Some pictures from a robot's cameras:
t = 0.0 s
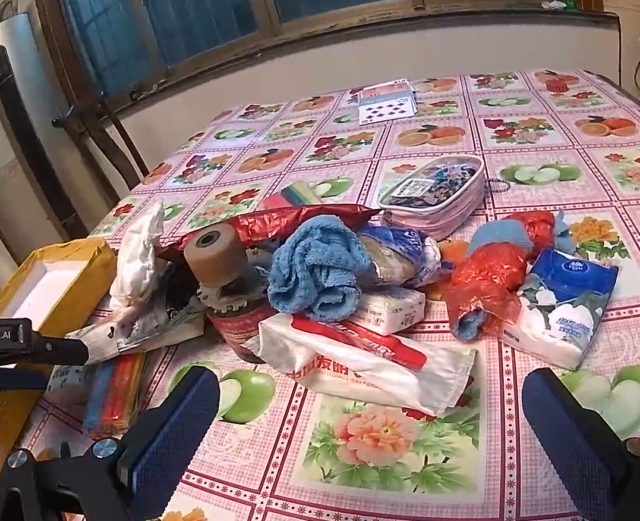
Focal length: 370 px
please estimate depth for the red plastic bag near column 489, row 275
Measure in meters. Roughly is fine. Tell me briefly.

About 0.20 m from the camera.

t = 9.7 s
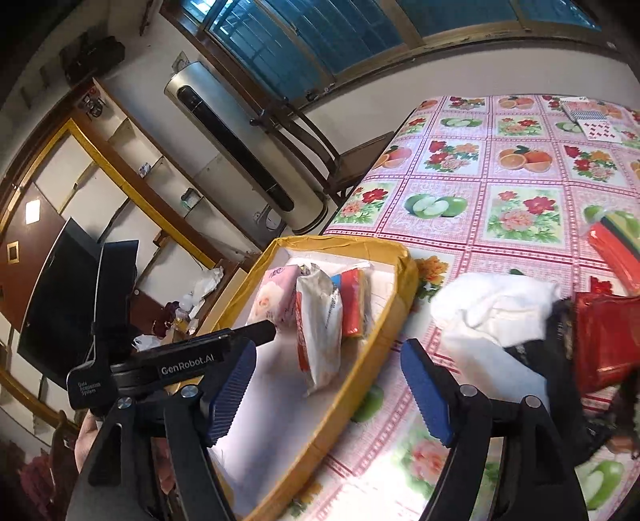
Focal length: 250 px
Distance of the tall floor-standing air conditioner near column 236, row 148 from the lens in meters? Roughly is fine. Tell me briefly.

Depth: 1.54 m.

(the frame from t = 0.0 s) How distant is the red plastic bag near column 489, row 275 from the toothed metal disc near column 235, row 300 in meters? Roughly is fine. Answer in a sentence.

They're about 0.15 m apart.

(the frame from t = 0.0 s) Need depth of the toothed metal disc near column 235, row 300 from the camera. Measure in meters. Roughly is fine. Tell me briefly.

Approximately 0.21 m.

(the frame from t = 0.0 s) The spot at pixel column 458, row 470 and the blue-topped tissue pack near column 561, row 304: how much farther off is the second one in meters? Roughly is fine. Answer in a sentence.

My estimate is 0.02 m.

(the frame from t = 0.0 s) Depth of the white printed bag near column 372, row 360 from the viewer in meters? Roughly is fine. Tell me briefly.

0.16 m.

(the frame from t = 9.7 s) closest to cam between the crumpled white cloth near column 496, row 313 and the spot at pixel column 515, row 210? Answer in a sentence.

That's the crumpled white cloth near column 496, row 313.

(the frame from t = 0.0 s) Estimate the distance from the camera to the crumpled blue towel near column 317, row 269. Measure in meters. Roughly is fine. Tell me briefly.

Roughly 0.19 m.

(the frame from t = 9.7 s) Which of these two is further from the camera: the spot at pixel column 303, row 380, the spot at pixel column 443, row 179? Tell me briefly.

Probably the spot at pixel column 443, row 179.

